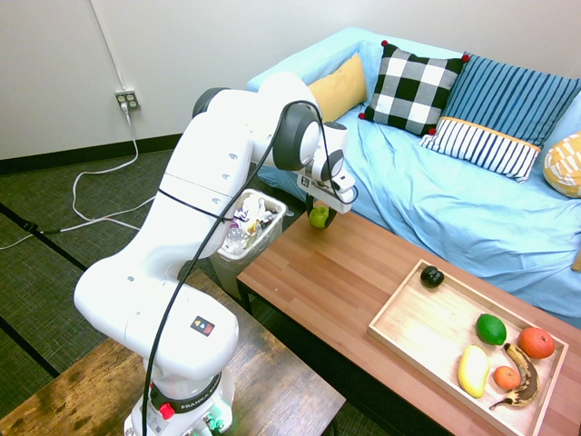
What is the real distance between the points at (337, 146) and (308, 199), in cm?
26.9
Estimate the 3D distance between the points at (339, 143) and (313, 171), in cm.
11.1
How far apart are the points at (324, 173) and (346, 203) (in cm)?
16.9
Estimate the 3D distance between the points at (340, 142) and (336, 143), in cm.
2.2
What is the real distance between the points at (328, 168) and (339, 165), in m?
0.06
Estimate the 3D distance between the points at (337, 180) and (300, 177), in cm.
15.4
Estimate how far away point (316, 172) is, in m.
0.94
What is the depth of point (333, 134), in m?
0.96
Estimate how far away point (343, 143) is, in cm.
99.2
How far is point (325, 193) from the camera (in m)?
1.11
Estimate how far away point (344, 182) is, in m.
1.05
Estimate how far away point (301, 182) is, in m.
1.17
